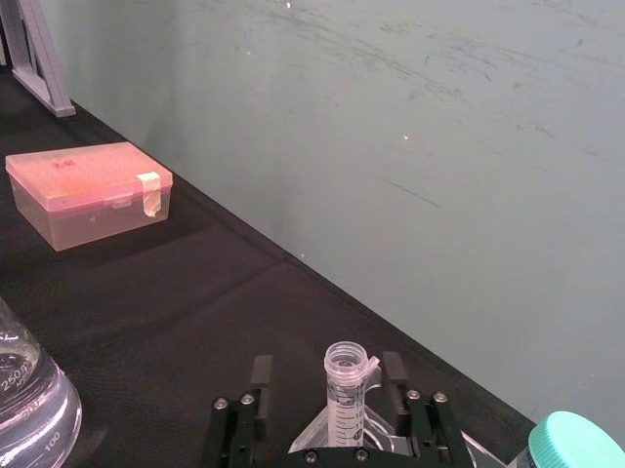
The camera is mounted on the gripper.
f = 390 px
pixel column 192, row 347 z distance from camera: 28.8 centimetres.
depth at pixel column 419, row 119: 63.4 centimetres.
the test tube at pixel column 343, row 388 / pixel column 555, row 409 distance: 69.8 centimetres.
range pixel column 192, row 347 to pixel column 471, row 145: 51.0 centimetres.
